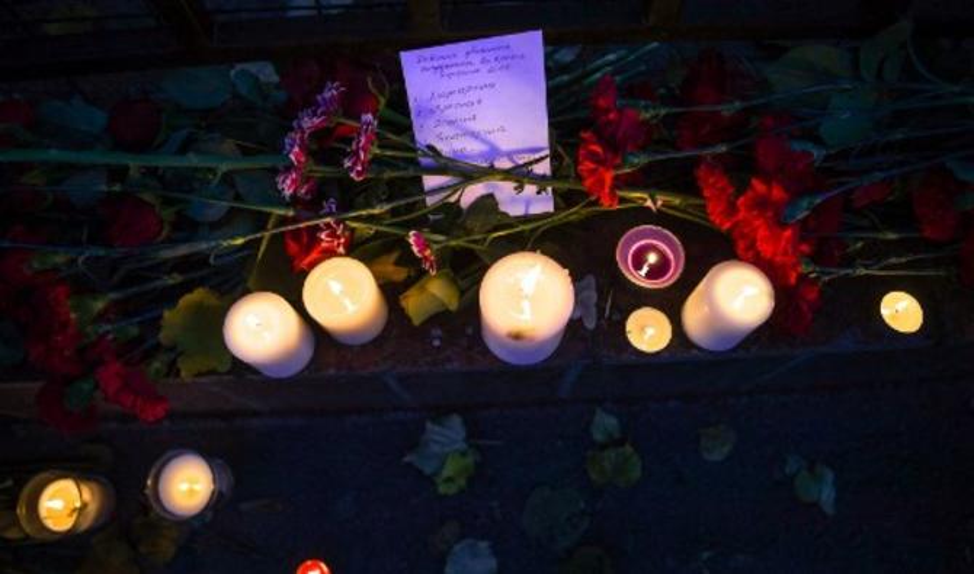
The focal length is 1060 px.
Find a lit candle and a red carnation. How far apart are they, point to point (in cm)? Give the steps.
Lit candle: pixel (525, 307), depth ≈ 93.0 cm
Red carnation: pixel (598, 169), depth ≈ 87.5 cm
Offset across the image ≈ 12.9 cm
Depth offset = 93.0 - 87.5 = 5.5 cm
Straight-line distance = √(offset across the image² + depth offset²) = √(12.9² + 5.5²) = 14.0 cm
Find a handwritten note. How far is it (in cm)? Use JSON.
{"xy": [483, 112], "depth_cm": 97.8}
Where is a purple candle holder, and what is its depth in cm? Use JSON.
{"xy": [650, 256], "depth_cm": 103.1}
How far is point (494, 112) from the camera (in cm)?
97.8
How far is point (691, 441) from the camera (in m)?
1.24
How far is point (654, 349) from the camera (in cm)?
104.4
